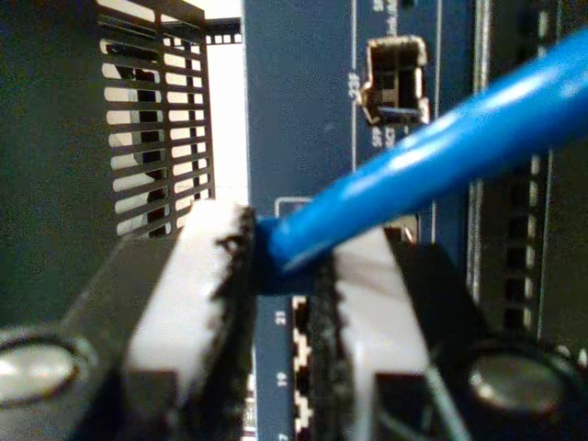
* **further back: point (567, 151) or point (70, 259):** point (70, 259)
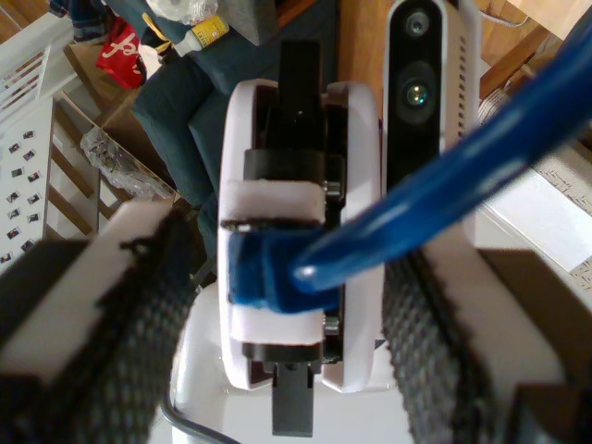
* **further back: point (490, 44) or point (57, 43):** point (57, 43)
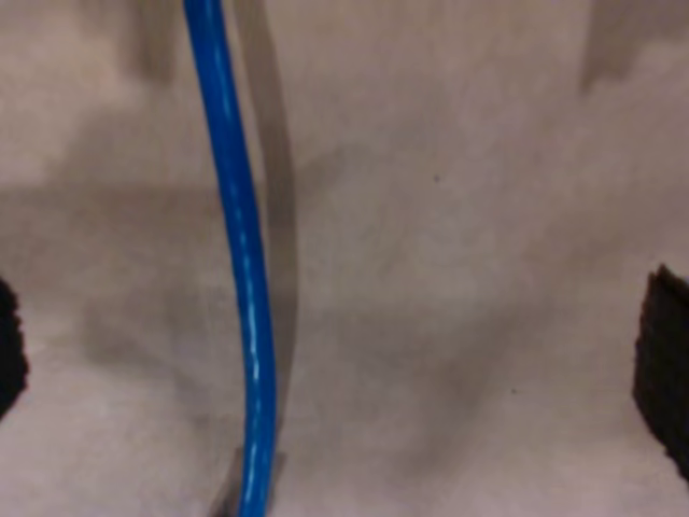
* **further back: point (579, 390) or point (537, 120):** point (579, 390)
